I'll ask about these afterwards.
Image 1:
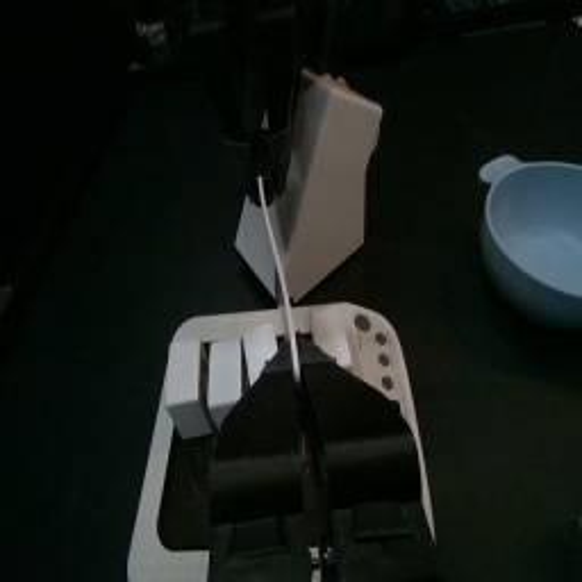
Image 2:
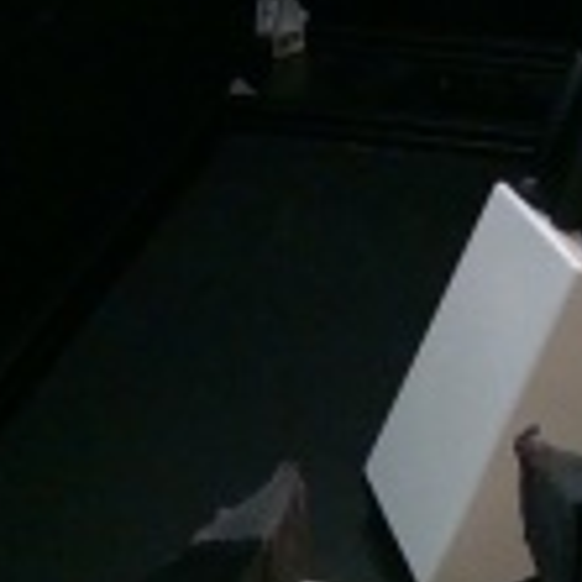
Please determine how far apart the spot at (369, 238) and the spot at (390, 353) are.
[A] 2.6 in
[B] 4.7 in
[B]
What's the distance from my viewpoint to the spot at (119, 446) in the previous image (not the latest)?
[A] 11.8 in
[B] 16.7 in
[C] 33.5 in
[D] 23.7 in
[A]
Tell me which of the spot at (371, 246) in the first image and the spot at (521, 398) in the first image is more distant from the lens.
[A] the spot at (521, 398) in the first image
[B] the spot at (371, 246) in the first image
[B]
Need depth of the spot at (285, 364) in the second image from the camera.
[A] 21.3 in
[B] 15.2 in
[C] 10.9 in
[A]
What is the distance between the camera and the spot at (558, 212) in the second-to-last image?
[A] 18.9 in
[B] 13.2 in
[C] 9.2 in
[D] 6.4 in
[B]
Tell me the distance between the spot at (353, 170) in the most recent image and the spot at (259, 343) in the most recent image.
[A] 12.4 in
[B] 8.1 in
[B]
